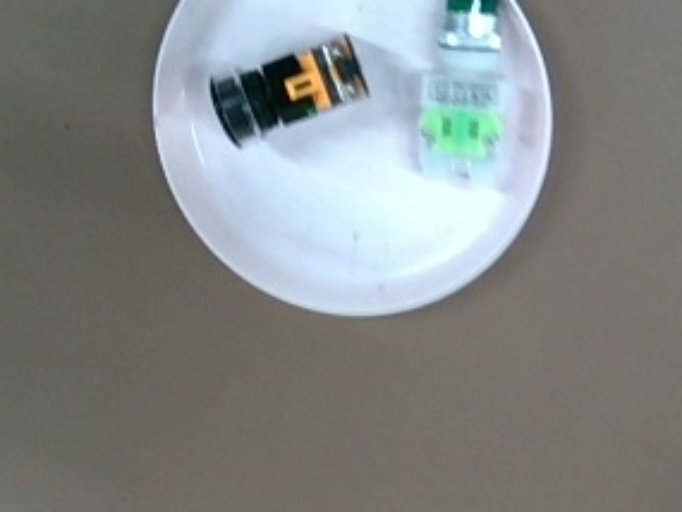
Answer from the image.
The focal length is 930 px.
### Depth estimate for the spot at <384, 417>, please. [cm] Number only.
48.7

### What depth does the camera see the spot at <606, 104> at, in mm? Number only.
421

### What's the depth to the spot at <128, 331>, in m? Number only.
0.502

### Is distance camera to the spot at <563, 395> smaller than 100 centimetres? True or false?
true

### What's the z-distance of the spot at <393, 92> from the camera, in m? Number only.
0.436

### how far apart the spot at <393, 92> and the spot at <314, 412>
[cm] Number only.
17.4

